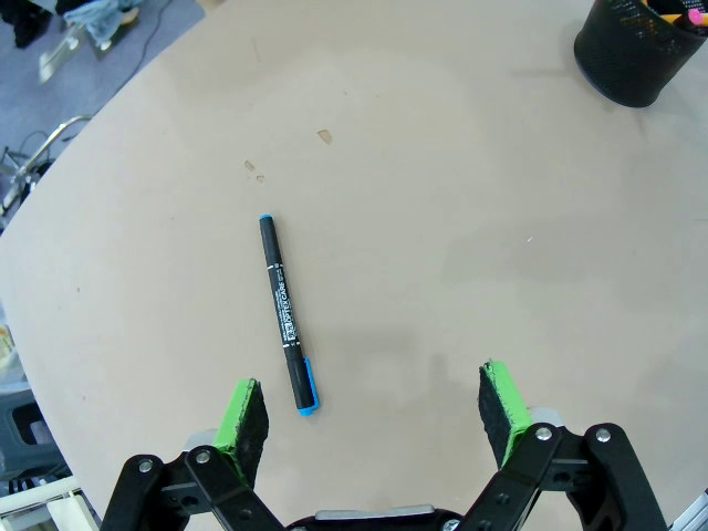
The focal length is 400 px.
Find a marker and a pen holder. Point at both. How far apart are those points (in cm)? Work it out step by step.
Marker: at (287, 316), depth ≈ 24.8 cm
Pen holder: at (641, 51), depth ≈ 17.2 cm
Gap in the image plane ≈ 27.1 cm
Depth gap = 24.8 − 17.2 = 7.6 cm
Total distance = √(gap in the image plane² + depth gap²) = √(27.1² + 7.6²) = 28.1 cm
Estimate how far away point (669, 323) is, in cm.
21.3
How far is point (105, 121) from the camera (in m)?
0.305
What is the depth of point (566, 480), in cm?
8.8
